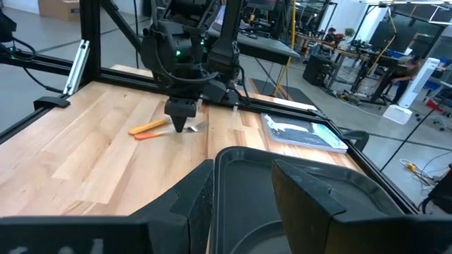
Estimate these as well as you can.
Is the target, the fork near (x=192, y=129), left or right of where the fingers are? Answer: Left.
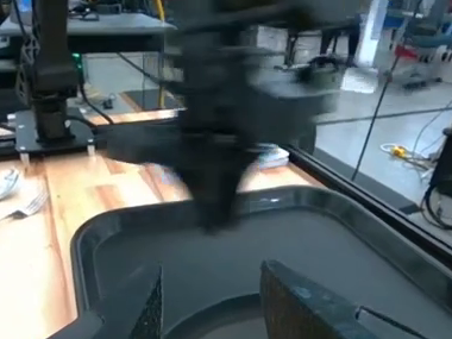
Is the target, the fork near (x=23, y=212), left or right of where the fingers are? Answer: Left.
